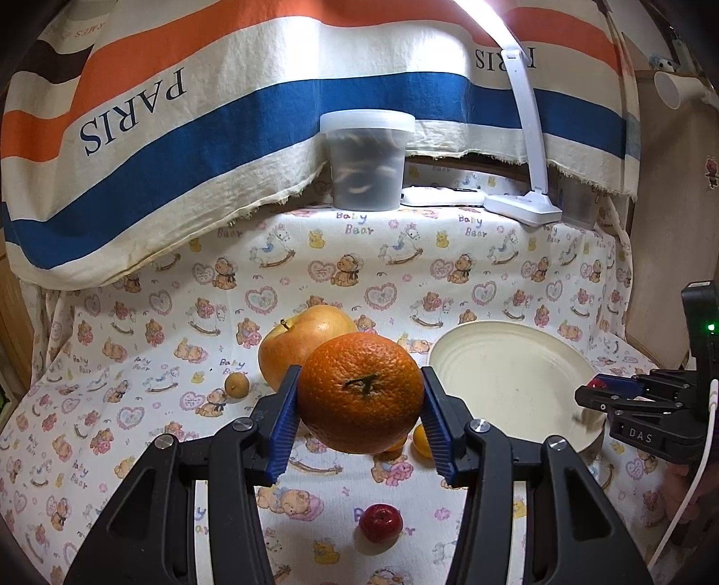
Operator: Give the depth of the plastic tub at (368, 141) relative to the camera. (Unit: inches) Return JSON.
Robot: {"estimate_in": 9.4}
Operator: Tell me how wide the big yellow-orange fruit at (360, 389) is. (Unit: inches) Return JSON.
Robot: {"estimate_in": 1.9}
Operator: I want to know how far the cream plate is from the camera. (Unit: inches) Return JSON.
Robot: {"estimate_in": 9.7}
Operator: How far do you reckon the white desk lamp at (533, 208) is from the cream plate at (515, 376)? (Unit: inches) Return JSON.
Robot: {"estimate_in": 8.0}
Operator: Please compute the straight-line distance between the red cherry-like fruit at (380, 523) and the big yellow-orange fruit at (360, 389). (Unit: inches) Return JSON.
Robot: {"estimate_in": 3.9}
